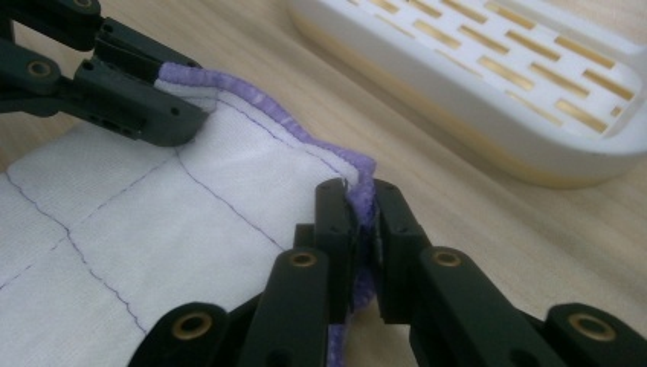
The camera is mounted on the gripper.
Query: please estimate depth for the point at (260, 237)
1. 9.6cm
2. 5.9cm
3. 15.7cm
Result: 1
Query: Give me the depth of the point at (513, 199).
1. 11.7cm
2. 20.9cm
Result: 1
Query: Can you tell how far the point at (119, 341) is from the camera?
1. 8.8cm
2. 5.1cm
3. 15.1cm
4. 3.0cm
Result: 1
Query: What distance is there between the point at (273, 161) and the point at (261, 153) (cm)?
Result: 0.6cm
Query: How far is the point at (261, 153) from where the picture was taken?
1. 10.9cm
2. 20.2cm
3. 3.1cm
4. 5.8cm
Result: 1
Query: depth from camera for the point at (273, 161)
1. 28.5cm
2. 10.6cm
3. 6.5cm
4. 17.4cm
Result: 2
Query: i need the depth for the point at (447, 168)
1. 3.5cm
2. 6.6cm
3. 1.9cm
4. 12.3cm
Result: 4
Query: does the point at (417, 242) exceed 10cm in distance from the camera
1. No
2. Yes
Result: 1
